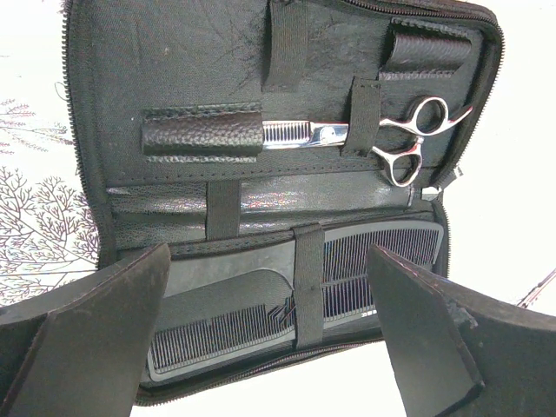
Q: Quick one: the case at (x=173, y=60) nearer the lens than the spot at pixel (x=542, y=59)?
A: yes
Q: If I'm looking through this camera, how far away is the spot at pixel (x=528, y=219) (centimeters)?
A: Its depth is about 30.2 cm.
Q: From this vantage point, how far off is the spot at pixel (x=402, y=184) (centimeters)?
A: It's 21.0 cm away.
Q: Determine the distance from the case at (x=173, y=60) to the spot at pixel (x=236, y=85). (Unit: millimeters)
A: ~29 mm
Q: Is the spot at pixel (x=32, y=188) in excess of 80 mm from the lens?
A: yes
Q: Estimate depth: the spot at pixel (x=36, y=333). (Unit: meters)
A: 0.066 m or so.
